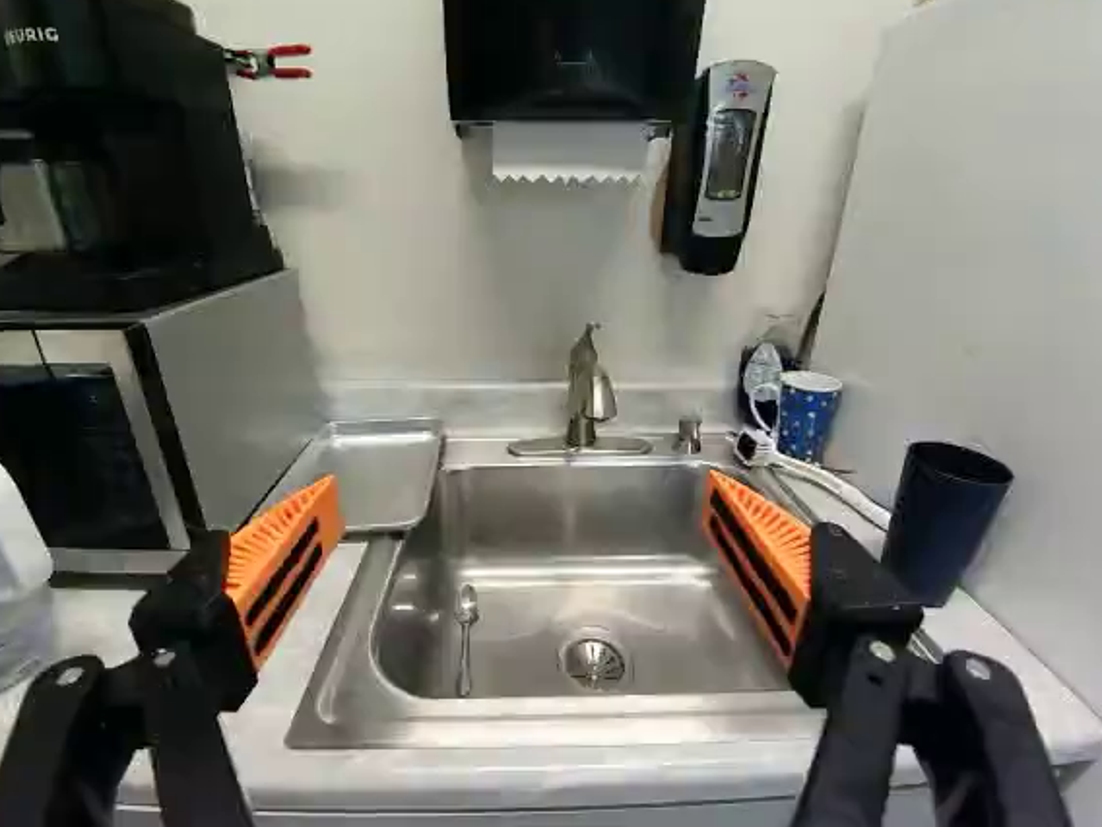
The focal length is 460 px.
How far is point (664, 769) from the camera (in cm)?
37.5
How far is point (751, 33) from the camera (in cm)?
69.5
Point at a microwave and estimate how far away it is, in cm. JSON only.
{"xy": [144, 428], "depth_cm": 45.8}
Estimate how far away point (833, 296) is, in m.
0.78
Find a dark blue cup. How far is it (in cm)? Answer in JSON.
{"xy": [951, 492], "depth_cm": 45.7}
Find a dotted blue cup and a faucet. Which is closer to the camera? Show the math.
Dotted blue cup: at (808, 395), depth: about 73.7 cm
Faucet: at (592, 400), depth: about 60.1 cm
Depths: 60.1 < 73.7
Closer to the camera: faucet
